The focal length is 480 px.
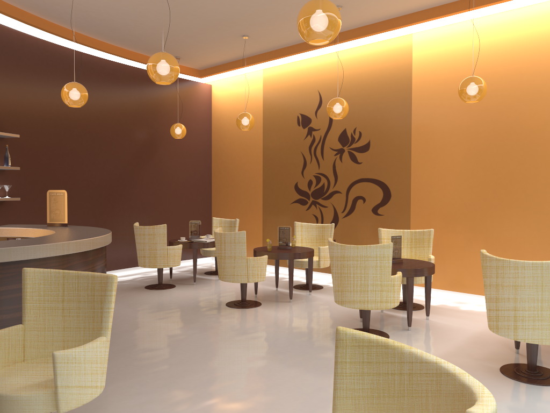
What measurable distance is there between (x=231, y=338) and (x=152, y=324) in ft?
3.55

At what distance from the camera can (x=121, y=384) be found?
371cm

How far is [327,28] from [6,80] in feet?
17.9

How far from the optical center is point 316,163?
8.37 meters

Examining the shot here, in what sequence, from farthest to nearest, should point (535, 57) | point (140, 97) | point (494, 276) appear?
point (140, 97) → point (535, 57) → point (494, 276)

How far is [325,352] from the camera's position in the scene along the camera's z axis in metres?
4.46

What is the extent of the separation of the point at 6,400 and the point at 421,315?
463 cm

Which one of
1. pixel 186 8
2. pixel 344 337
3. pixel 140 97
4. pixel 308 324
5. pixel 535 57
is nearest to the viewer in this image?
pixel 344 337

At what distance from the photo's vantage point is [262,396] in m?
3.49

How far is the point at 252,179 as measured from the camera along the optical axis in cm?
944

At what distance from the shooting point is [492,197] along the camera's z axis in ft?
21.0

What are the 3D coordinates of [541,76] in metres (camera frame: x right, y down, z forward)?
(3.33, -1.62, 5.96)

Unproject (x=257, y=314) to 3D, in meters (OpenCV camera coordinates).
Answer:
(-0.21, 1.32, 5.83)

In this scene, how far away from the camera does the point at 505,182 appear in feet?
20.6

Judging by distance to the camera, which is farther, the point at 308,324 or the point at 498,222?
the point at 498,222

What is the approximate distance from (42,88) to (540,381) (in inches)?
288

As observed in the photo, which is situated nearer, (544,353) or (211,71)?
(544,353)

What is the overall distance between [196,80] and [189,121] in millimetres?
1017

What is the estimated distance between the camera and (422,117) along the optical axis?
703 cm

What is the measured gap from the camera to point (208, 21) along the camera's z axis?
23.0ft

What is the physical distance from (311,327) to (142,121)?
18.1 ft

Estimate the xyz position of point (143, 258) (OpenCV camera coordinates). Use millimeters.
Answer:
(-1988, 793, 7209)

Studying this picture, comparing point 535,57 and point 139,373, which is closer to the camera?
point 139,373
